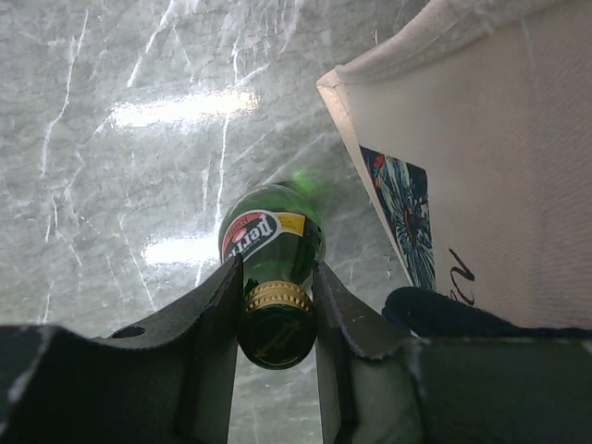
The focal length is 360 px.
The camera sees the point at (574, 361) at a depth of 0.037 m.
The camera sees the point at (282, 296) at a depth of 0.102 m.
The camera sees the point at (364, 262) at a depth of 0.323 m.
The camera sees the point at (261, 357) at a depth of 0.042 m.
